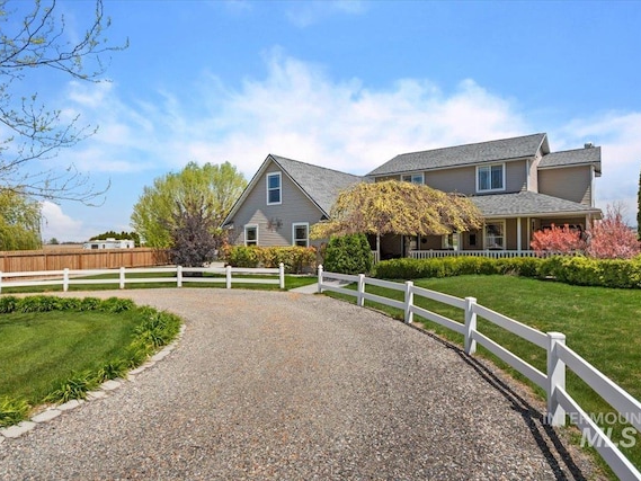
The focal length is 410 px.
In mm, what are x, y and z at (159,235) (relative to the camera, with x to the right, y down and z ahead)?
(-15498, -436, 39555)

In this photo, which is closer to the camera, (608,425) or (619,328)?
(608,425)

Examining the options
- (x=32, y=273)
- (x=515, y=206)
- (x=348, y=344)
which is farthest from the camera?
(x=515, y=206)

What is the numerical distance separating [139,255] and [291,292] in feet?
64.0

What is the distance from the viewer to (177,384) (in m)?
6.03

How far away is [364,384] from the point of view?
5.84m

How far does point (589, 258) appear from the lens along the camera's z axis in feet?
52.3

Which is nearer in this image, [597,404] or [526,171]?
[597,404]

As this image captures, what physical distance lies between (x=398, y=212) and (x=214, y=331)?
13.0m

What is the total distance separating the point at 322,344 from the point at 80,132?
245 inches

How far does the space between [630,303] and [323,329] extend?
855 centimetres

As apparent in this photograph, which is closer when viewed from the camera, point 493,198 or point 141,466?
point 141,466

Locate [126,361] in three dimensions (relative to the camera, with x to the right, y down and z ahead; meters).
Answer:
(-3.20, 1.99, 6.78)

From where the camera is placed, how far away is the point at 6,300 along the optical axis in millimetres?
13524

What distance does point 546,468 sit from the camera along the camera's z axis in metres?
3.64

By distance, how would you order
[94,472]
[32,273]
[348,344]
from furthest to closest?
[32,273]
[348,344]
[94,472]

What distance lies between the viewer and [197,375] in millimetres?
6382

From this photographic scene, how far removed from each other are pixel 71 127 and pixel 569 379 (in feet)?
31.1

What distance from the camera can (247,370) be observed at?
6529mm

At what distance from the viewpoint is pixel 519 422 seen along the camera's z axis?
4583 millimetres

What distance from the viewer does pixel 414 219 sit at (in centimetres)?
2034

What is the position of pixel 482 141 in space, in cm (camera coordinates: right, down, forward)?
(1121, -685, 2836)

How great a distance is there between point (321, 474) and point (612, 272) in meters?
14.9
